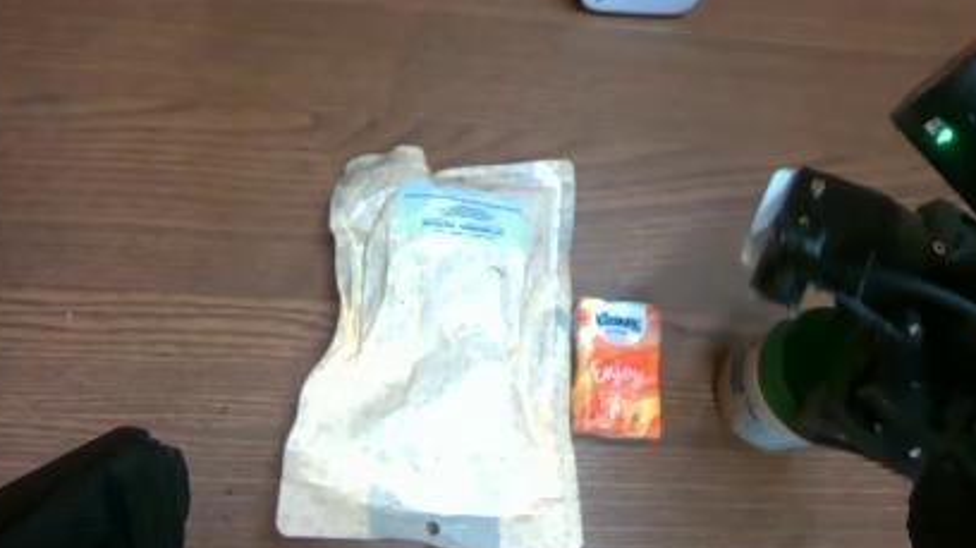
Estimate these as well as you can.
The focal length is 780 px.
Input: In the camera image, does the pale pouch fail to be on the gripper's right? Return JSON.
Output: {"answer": "yes"}
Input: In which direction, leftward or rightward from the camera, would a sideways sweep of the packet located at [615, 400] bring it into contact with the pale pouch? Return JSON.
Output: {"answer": "leftward"}
